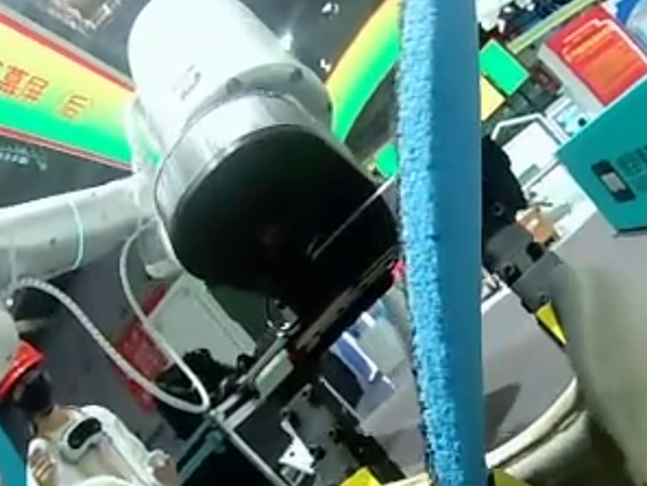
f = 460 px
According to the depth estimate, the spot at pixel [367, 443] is 179 mm from the camera.
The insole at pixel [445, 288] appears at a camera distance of 69 mm.
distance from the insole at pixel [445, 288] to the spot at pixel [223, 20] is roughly 259 mm
